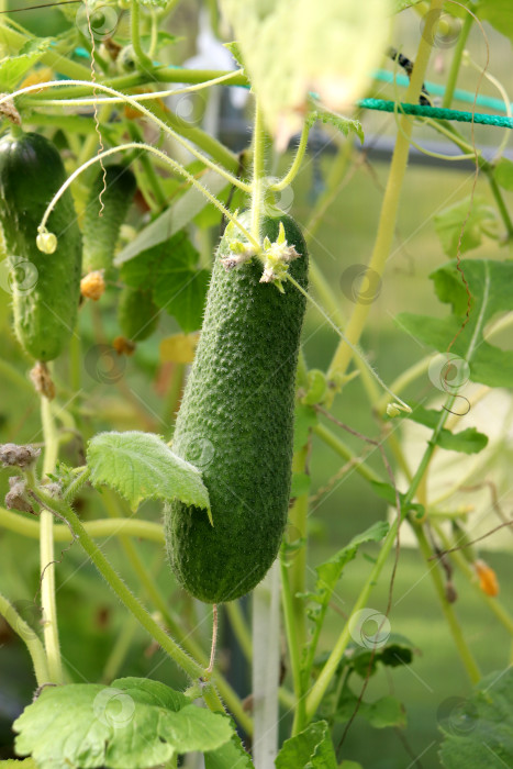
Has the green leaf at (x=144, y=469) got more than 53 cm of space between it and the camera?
no

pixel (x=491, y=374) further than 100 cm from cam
no

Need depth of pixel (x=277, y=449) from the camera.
~40.0 cm

